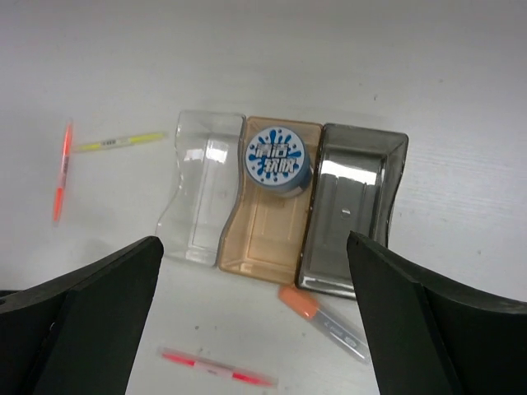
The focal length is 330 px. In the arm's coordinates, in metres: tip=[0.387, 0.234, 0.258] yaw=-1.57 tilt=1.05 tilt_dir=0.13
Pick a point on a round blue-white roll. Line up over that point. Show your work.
Round blue-white roll: at (277, 155)
Going straight down, the gripper lands at: (299, 248)
Error right in the picture ~ -0.018 m
Error up in the picture ~ 0.089 m
Picture right, in the arm's axes = (cos(yaw), sin(yaw)) = (cos(-1.57), sin(-1.57)) = (0.001, -1.000)
Picture up, in the arm's axes = (-sin(yaw), cos(yaw)) = (1.000, 0.001)
Move = error right * picture right + error up * picture up = -0.018 * (0.001, -1.000) + 0.089 * (1.000, 0.001) = (0.089, 0.018) m
New position = tip + move = (0.387, 0.234) + (0.089, 0.018) = (0.476, 0.252) m
Distance to move = sqrt(0.089**2 + 0.018**2) = 0.091 m
Lined up before moving (within 0.02 m)? 0.091 >= 0.02, so no
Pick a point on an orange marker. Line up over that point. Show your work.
Orange marker: at (68, 136)
Going straight down, the gripper lands at: (299, 248)
Error right in the picture ~ -0.336 m
Error up in the picture ~ 0.165 m
Picture right, in the arm's axes = (cos(yaw), sin(yaw)) = (cos(-1.57), sin(-1.57)) = (0.001, -1.000)
Picture up, in the arm's axes = (-sin(yaw), cos(yaw)) = (1.000, 0.001)
Move = error right * picture right + error up * picture up = -0.336 * (0.001, -1.000) + 0.165 * (1.000, 0.001) = (0.165, 0.336) m
New position = tip + move = (0.387, 0.234) + (0.165, 0.336) = (0.552, 0.570) m
Distance to move = sqrt(0.165**2 + 0.336**2) = 0.374 m
Lined up before moving (within 0.02 m)? 0.374 >= 0.02, so no
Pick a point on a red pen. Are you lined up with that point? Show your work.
Red pen: at (215, 368)
Going straight down, the gripper lands at: (299, 248)
Error right in the picture ~ -0.112 m
Error up in the picture ~ -0.138 m
Picture right, in the arm's axes = (cos(yaw), sin(yaw)) = (cos(-1.57), sin(-1.57)) = (0.001, -1.000)
Picture up, in the arm's axes = (-sin(yaw), cos(yaw)) = (1.000, 0.001)
Move = error right * picture right + error up * picture up = -0.112 * (0.001, -1.000) + (-0.138) * (1.000, 0.001) = (-0.138, 0.112) m
New position = tip + move = (0.387, 0.234) + (-0.138, 0.112) = (0.249, 0.346) m
Distance to move = sqrt((-0.138)**2 + 0.112**2) = 0.178 m
Lined up (within 0.02 m)? 0.178 >= 0.02, so no
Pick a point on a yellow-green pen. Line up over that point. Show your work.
Yellow-green pen: at (140, 139)
Going straight down, the gripper lands at: (299, 248)
Error right in the picture ~ -0.218 m
Error up in the picture ~ 0.149 m
Picture right, in the arm's axes = (cos(yaw), sin(yaw)) = (cos(-1.57), sin(-1.57)) = (0.001, -1.000)
Picture up, in the arm's axes = (-sin(yaw), cos(yaw)) = (1.000, 0.001)
Move = error right * picture right + error up * picture up = -0.218 * (0.001, -1.000) + 0.149 * (1.000, 0.001) = (0.149, 0.218) m
New position = tip + move = (0.387, 0.234) + (0.149, 0.218) = (0.536, 0.452) m
Distance to move = sqrt(0.149**2 + 0.218**2) = 0.264 m
Lined up before moving (within 0.02 m)? 0.264 >= 0.02, so no
